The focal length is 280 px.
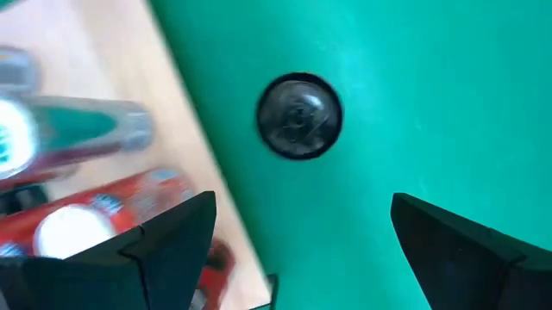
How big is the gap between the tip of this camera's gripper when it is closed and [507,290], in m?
0.064

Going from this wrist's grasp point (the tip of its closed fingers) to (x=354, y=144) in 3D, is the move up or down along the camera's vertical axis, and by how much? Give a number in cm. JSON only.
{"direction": "up", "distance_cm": 3.2}

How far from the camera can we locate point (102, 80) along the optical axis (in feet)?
0.914

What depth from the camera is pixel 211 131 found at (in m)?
0.321

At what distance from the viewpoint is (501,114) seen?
287 mm

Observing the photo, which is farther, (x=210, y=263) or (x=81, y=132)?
(x=210, y=263)

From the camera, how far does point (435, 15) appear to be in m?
0.281

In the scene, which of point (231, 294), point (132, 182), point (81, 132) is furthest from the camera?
point (231, 294)

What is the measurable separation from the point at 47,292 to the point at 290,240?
30.7 centimetres

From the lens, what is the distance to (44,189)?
1.000ft

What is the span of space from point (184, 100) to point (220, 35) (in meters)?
0.087

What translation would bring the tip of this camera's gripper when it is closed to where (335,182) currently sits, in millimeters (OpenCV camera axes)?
(54, 11, 206)

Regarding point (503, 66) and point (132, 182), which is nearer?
point (132, 182)

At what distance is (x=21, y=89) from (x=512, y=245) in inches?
15.67

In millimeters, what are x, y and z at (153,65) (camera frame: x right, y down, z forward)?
(-122, -90, 273)

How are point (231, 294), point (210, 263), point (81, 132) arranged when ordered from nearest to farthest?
point (81, 132) → point (210, 263) → point (231, 294)

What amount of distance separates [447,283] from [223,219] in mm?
234

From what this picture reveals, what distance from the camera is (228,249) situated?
0.288 meters

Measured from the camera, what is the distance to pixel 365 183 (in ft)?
1.022

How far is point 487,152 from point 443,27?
138 mm

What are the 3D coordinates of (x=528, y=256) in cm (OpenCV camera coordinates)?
(5.5, 2.2, 6.1)

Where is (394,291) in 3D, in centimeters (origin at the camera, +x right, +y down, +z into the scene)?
(13.7, 15.8, 32.6)

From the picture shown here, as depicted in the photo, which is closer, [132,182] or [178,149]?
[132,182]

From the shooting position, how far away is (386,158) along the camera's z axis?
1.002 ft

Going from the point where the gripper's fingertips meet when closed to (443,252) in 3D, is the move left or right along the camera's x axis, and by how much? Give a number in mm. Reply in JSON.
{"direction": "right", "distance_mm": 36}

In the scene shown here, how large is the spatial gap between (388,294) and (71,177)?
1.249 ft

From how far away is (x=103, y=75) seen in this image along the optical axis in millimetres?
278
